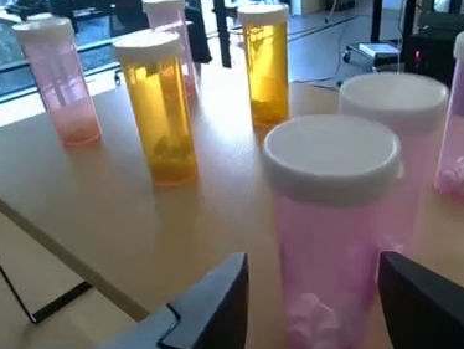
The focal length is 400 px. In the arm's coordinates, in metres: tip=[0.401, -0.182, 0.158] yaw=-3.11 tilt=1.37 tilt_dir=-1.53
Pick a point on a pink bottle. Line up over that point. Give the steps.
Pink bottle: pixel (330, 236)
Where the gripper would land: (321, 267)
Offset right in the picture ≈ 0.000 m
Offset up in the picture ≈ -0.019 m (as if seen from straight overhead; perspective puts the point's pixel above the landing spot)
Picture right, in the arm's axes = (cos(yaw), sin(yaw)) = (cos(-3.11), sin(-3.11)) = (-1.000, -0.032)
Picture up, in the arm's axes = (-sin(yaw), cos(yaw)) = (0.032, -1.000)
Move = offset right × picture right + offset up × picture up = 0.000 × (-1.000, -0.032) + (-0.019) × (0.032, -1.000) = (-0.001, 0.019) m
New position = tip + move = (0.401, -0.182) + (-0.001, 0.019) = (0.400, -0.163) m
Length of the move = √((-0.001)² + 0.019²) = 0.019 m
Lined up before moving (within 0.02 m)? 0.019 < 0.02, so yes
